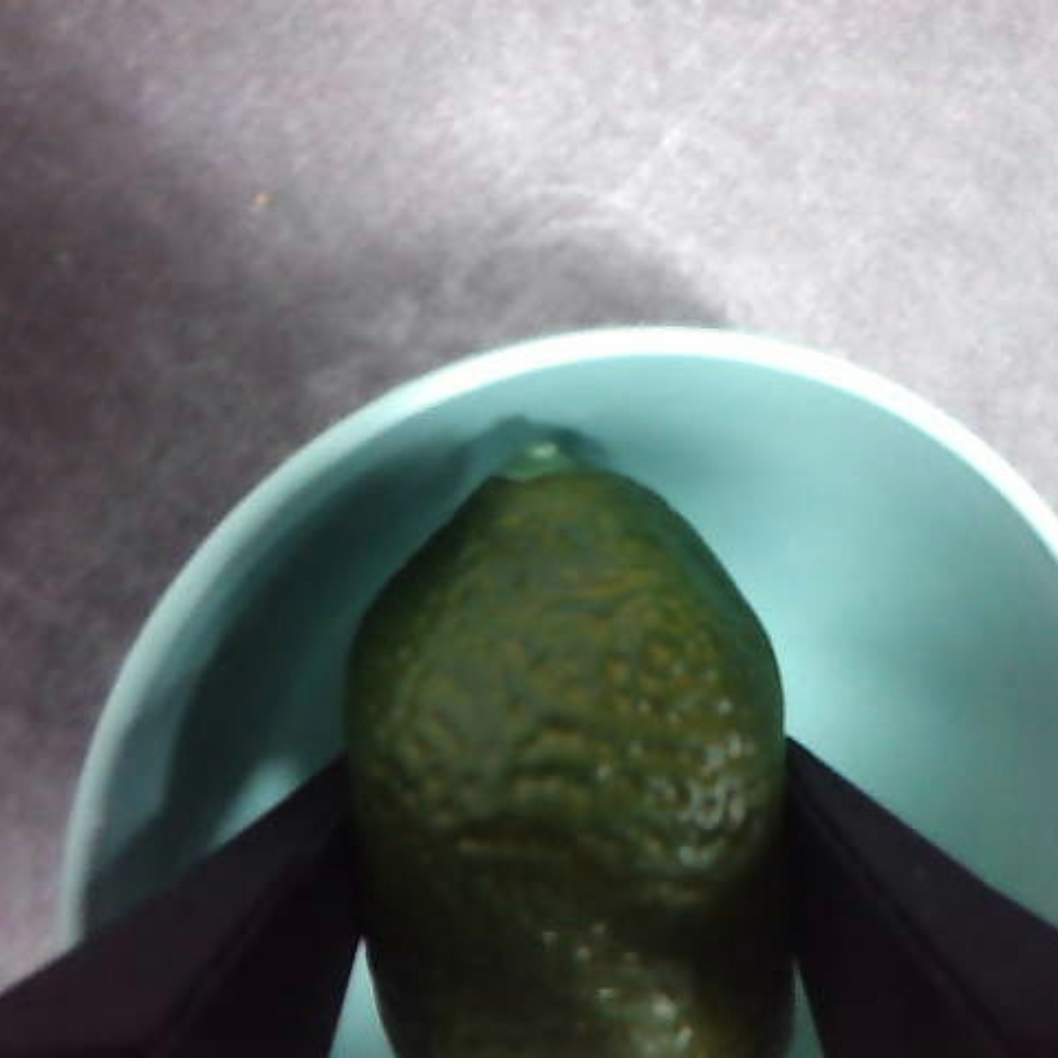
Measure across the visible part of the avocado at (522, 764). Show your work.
Actual span: about 4.2 cm
Edges: (348, 771), (782, 754)
Span in the image = sqrt((782 - 348)^2 + (771 - 754)^2) = 434 px
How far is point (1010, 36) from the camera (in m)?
0.176
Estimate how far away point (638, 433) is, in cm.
12.7
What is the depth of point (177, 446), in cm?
15.0
